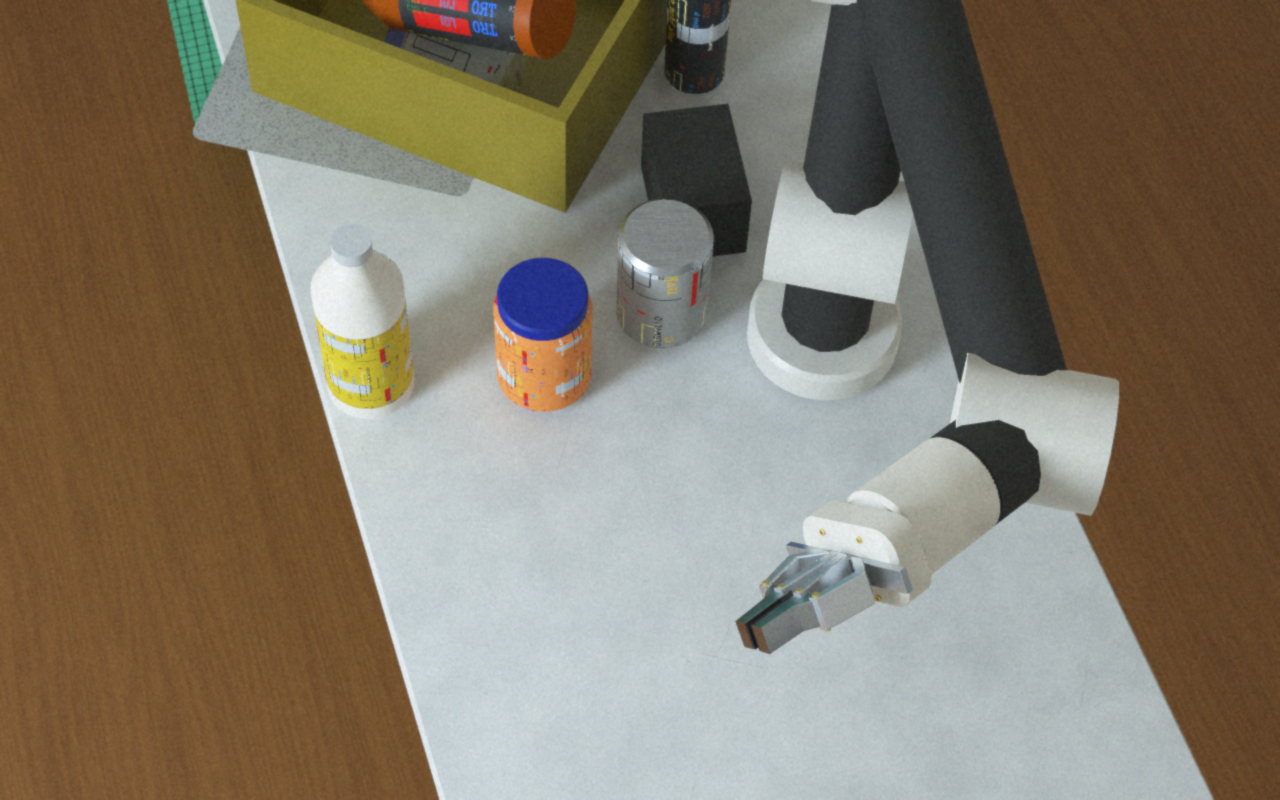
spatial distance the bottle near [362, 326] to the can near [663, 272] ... 0.24 m
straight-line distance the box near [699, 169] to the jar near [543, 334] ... 0.23 m
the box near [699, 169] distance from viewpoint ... 1.86 m
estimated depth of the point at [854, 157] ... 1.67 m
